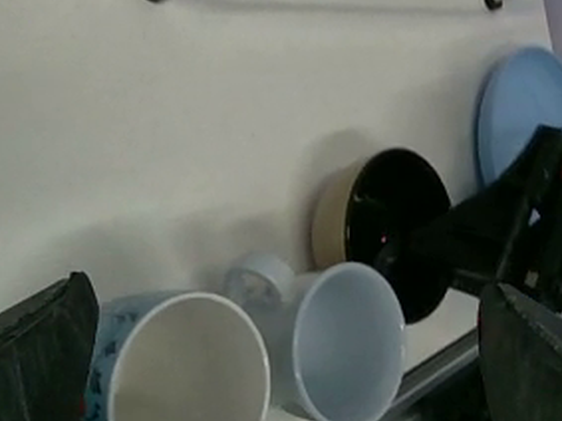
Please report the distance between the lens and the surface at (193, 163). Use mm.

Looks like 455 millimetres.

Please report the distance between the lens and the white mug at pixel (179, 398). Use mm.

Looks like 364 millimetres.

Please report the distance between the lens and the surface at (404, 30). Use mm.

Looks like 607 millimetres.

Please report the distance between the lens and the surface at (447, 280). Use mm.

Looks like 520 millimetres.

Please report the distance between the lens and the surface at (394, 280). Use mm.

Looks like 504 millimetres.

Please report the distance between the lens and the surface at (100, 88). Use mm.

Looks like 416 millimetres.

